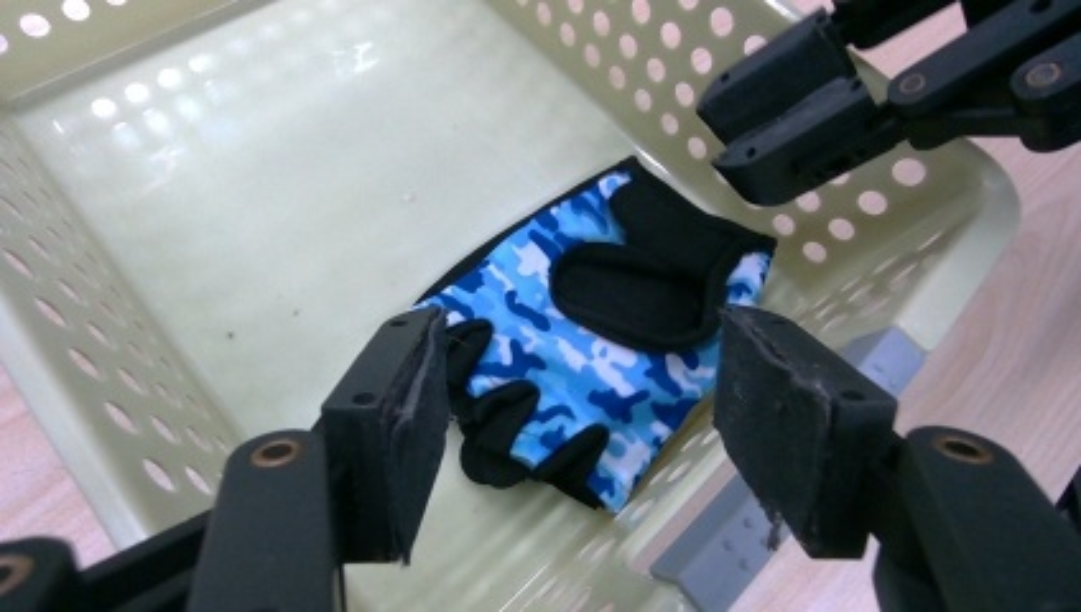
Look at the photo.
The basket at (268, 154) is placed, relative to the blue camouflage glove, to the left in this shot.
the on-screen vertical direction for getting the blue camouflage glove to the basket at (268, 154) is up
